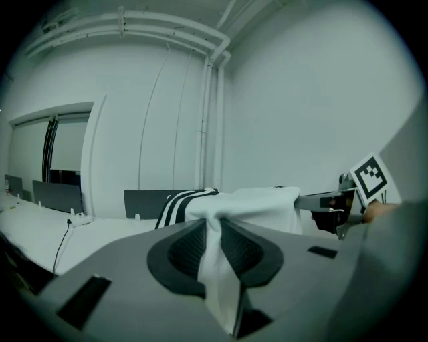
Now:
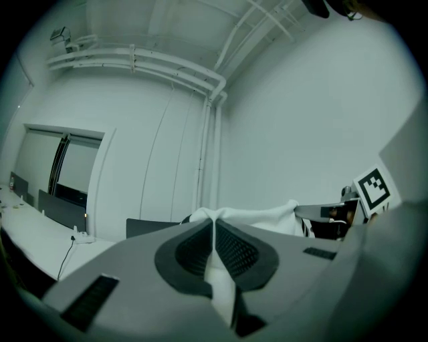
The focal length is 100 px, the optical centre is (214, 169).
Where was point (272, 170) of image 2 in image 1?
[283, 133]
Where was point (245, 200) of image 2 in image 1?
[252, 166]
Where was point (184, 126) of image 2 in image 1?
[183, 86]
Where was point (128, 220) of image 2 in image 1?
[126, 191]
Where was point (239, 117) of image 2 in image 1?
[244, 79]
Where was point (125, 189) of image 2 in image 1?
[120, 158]
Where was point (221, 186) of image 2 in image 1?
[225, 151]
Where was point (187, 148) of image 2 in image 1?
[187, 110]
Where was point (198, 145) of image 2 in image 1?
[200, 106]
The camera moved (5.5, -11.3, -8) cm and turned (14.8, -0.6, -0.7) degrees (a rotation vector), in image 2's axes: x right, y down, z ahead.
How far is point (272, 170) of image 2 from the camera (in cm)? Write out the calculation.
Same point in image 1: (283, 133)
Lens distortion: too large to triangulate
Depth by eye ≈ 83.8 cm
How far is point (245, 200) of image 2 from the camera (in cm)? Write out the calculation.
Same point in image 1: (252, 166)
Lens distortion: small
Without the rotation = (252, 166) rotated by (-14.8, 0.6, 0.7) degrees = (254, 193)
Parallax in x = 254 - 245 = 9 px, too small to triangulate
Depth by eye ≈ 104.4 cm
